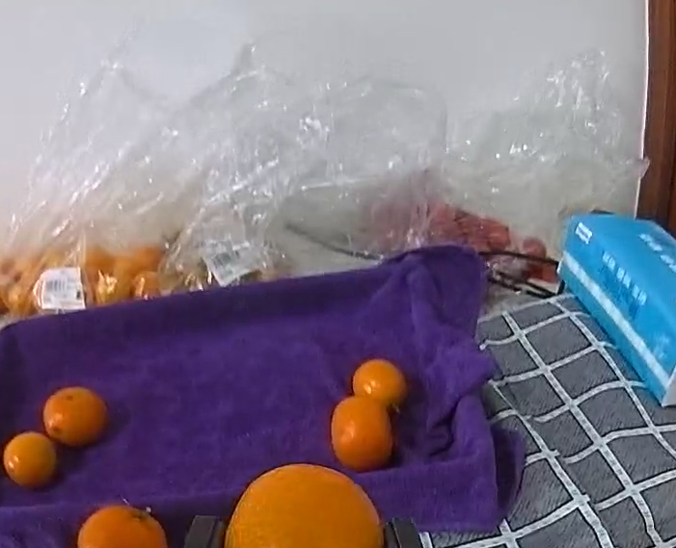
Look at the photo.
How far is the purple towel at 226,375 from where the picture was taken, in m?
0.399 metres.
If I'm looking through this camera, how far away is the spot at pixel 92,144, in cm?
48.4 centimetres.
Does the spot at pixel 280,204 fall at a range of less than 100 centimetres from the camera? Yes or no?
Yes.
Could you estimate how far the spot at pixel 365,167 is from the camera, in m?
0.436 metres.
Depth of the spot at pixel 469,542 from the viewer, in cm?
27.0 centimetres.
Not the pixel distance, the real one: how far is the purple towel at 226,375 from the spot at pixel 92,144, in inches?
9.7 inches.
